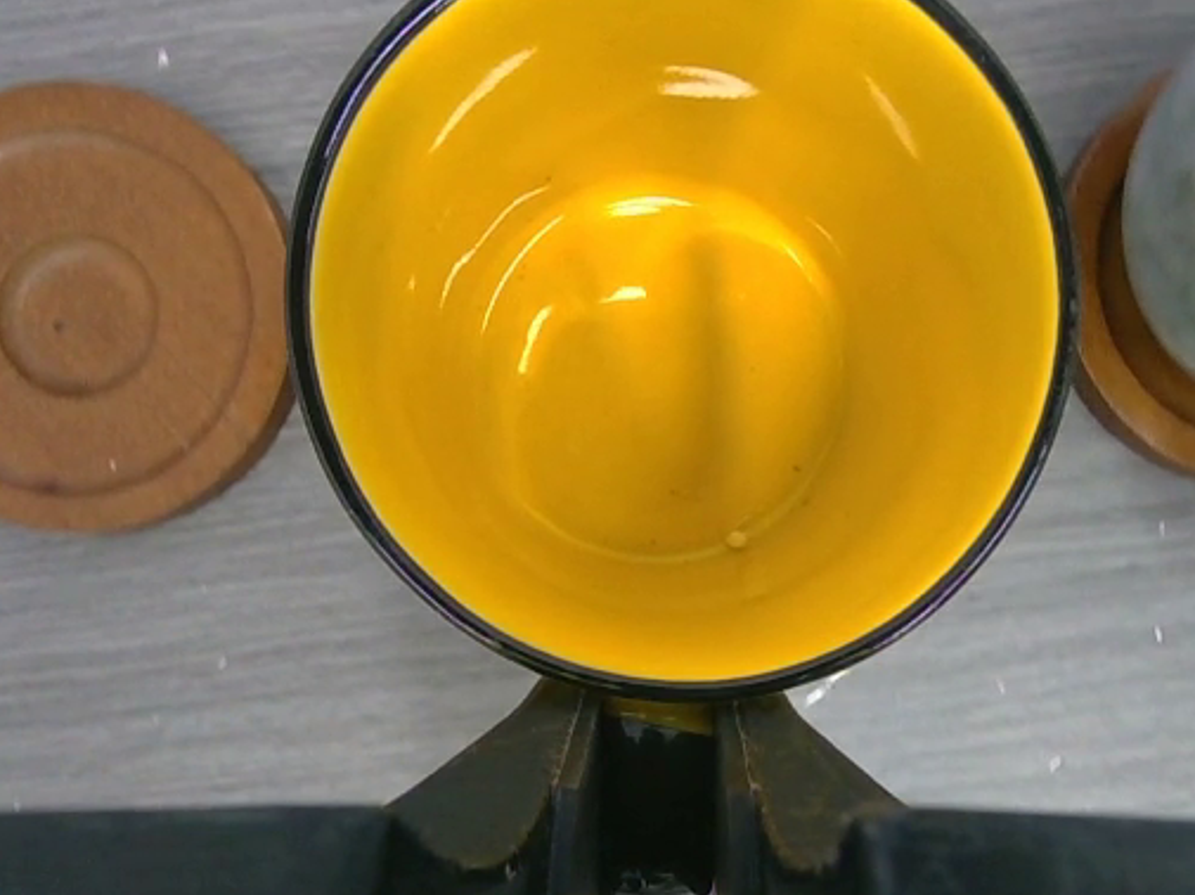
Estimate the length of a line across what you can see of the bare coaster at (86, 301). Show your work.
Physical size ≈ 10.8 cm
Edge pixels: (99, 86), (99, 529)
Apparent size = 529 − 86 = 443 px
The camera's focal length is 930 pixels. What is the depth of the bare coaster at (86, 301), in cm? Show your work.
Distance = focal length × physical size ÷ apparent size = 930 × 10.8 ÷ 443 = 22.7 cm
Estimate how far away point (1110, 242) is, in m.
0.22
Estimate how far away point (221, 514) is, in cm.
23.5
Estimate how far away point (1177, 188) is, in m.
0.18
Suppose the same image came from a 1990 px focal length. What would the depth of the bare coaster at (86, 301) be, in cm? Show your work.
Distance = focal length × physical size ÷ apparent size = 1990 × 10.8 ÷ 443 = 48.5 cm
